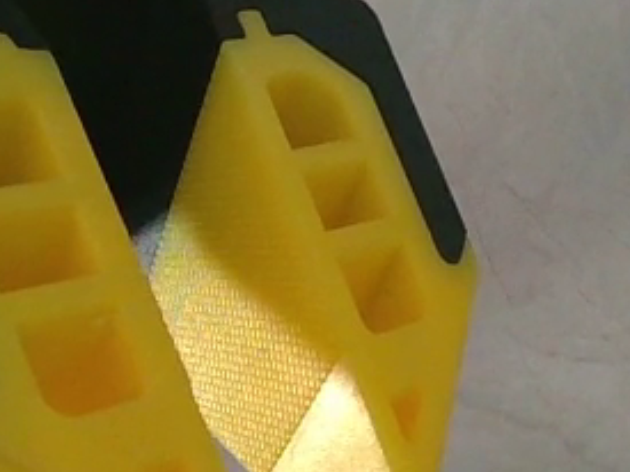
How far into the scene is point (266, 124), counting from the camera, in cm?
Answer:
~11.1 centimetres
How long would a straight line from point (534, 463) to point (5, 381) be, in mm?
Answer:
~266 millimetres
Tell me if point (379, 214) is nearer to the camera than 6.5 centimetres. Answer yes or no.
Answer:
no
